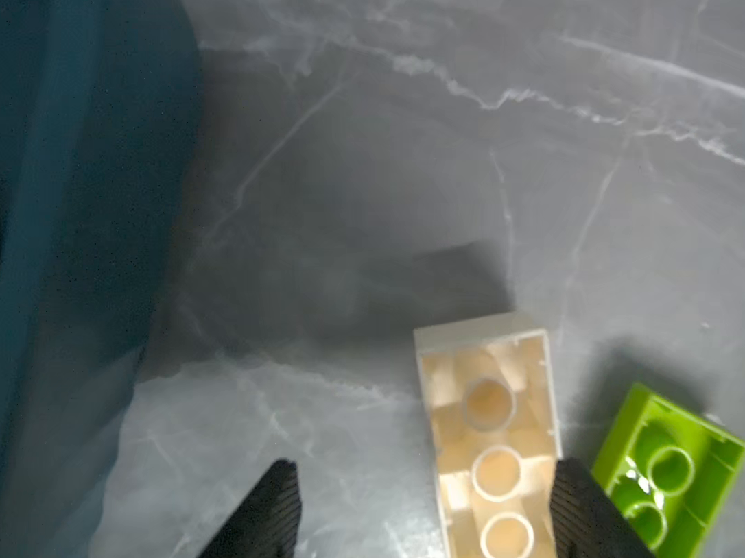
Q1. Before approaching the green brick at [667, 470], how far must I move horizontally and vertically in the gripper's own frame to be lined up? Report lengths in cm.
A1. right: 6.7 cm / down: 2.7 cm

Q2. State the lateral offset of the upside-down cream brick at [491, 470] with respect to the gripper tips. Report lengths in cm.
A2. right: 1.5 cm

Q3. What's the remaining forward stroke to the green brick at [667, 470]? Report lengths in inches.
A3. approximately 0.9 in

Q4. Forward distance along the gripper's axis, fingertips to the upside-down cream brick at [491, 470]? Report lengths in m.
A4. approximately 0.014 m

